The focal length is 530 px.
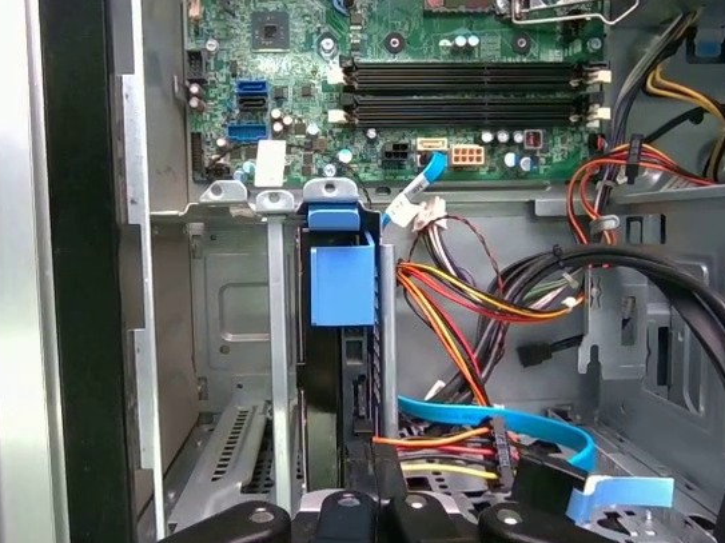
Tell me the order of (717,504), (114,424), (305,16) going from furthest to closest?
(305,16)
(717,504)
(114,424)

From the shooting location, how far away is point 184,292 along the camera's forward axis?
301 millimetres

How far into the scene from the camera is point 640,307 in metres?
0.286

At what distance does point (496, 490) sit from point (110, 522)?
0.402ft

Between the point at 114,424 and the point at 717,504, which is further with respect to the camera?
the point at 717,504

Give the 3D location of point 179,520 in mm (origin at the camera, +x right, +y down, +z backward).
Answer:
(-66, 90, -188)

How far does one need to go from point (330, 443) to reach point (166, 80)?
0.201 m

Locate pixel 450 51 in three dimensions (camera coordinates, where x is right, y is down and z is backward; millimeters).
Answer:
(51, -129, -308)

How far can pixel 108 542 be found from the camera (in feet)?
0.514

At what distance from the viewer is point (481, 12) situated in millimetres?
308

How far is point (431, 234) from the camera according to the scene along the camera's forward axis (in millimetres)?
309

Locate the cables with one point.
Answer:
[485, 296]

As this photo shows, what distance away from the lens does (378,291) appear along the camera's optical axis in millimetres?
184

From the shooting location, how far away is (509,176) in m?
0.318

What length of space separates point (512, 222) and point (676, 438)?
0.474ft

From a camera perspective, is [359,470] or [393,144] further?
[393,144]

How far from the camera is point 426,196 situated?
12.74 inches

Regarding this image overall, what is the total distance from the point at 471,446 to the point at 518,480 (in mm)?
44

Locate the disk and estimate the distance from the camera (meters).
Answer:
[343, 338], 0.178 meters
